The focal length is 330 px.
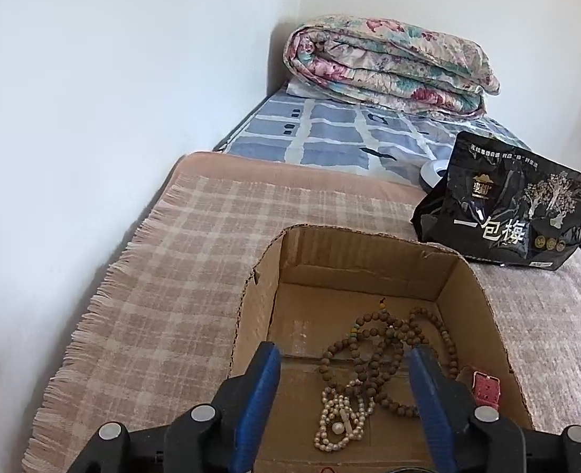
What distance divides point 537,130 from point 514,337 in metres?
1.704

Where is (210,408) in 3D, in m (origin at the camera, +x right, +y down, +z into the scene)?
(-0.023, 0.045, 0.077)

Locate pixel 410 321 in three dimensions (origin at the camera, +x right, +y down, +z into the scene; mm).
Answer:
(101, 71, 256)

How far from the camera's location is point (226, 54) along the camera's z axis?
57.5 cm

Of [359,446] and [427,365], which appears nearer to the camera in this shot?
[427,365]

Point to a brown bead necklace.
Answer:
[383, 347]

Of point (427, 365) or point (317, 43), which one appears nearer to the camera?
point (427, 365)

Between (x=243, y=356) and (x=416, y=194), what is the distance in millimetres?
390

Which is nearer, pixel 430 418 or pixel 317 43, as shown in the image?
pixel 430 418

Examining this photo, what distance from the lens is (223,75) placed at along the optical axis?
1.925ft

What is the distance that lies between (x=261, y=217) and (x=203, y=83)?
11.51 inches

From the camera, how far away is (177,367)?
0.727ft

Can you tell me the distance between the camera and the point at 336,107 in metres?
0.934

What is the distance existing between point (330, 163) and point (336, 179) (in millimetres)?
98

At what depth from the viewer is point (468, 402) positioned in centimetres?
7.0

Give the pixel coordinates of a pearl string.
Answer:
(341, 421)

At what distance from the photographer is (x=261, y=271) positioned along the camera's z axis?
9.11 inches

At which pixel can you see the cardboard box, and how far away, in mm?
(478, 300), 221 mm

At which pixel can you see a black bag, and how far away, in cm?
[505,205], 31.2 cm

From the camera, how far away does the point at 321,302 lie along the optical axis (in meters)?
0.278

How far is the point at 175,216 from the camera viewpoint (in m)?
0.378

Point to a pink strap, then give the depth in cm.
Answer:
(486,387), 15.5 cm
